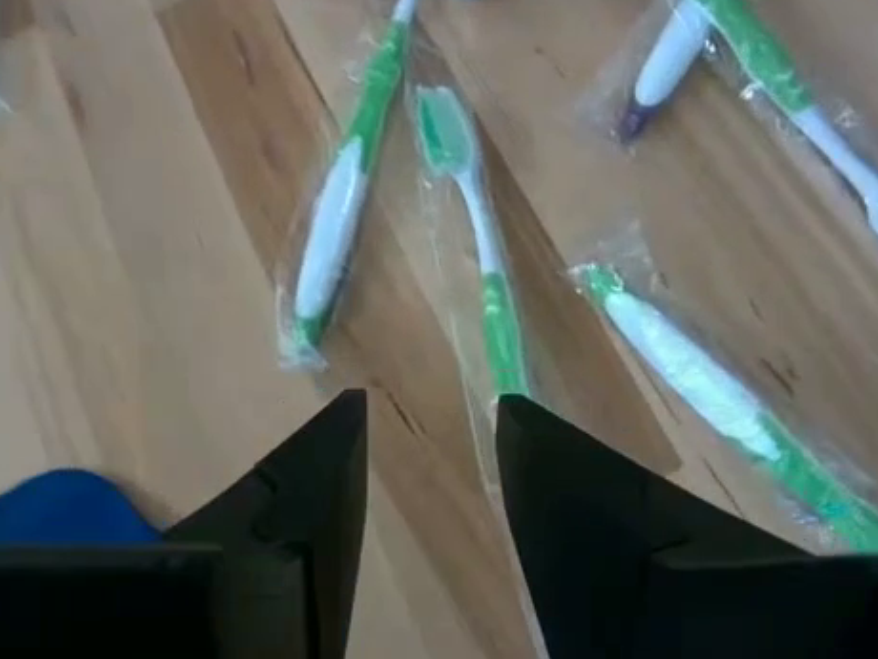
With depth held fixed, what translation aligns the gripper with the green handle @ (x=760, y=50)? Answer: right by 110 mm and up by 71 mm
Compute the lateral displacement of the green-and-white toothbrush @ (x=449, y=144) from the center of the fingertips. Answer: right by 12 mm
What's the z-distance of the green handle @ (x=760, y=50) from the camera? Answer: approximately 194 mm
